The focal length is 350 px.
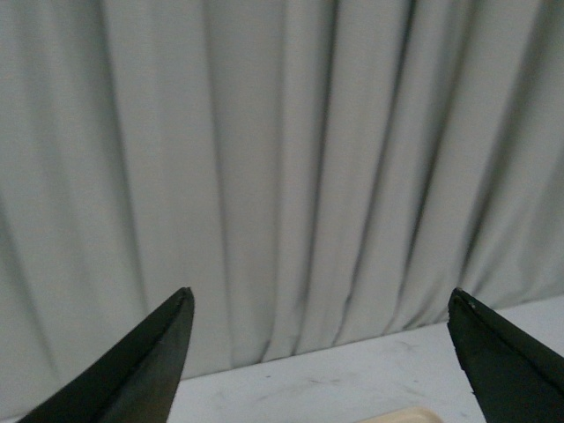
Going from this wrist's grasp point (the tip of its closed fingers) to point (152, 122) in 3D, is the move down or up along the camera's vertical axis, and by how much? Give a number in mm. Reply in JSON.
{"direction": "up", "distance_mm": 114}

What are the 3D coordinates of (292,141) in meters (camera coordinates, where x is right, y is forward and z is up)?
(0.012, 0.397, 0.085)

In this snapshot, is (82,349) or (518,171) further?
(518,171)

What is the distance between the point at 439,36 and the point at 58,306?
0.53 metres

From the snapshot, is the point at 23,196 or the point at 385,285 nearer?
the point at 23,196

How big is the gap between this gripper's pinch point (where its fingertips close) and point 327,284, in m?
0.41

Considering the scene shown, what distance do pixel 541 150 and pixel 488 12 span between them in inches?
8.03

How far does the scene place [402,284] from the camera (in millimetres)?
567

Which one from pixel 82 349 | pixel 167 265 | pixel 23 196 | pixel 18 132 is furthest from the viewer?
pixel 82 349

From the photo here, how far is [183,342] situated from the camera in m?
0.09

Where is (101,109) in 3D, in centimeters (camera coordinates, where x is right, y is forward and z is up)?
(-17.6, 34.1, 10.4)

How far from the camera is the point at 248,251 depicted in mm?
465

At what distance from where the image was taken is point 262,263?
1.574 feet

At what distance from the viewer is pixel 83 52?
316 millimetres

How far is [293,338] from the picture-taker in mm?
565

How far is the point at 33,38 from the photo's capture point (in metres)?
0.30

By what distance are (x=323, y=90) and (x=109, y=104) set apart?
222 mm

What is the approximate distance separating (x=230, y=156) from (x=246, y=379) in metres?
0.35

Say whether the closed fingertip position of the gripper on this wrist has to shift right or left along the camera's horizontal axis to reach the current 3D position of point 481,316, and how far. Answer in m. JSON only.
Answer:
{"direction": "right", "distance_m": 0.039}

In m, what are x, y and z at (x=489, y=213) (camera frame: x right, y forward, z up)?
(0.311, 0.523, 0.005)

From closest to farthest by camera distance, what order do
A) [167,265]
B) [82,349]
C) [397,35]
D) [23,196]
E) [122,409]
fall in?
[122,409], [23,196], [397,35], [167,265], [82,349]

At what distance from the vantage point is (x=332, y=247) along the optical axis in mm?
472

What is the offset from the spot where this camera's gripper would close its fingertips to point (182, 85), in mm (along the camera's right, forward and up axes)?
(-105, 239, 148)

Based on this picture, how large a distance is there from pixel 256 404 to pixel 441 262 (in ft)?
1.14

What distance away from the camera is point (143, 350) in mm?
72

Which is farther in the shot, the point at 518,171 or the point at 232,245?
the point at 518,171

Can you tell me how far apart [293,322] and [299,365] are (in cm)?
8.8
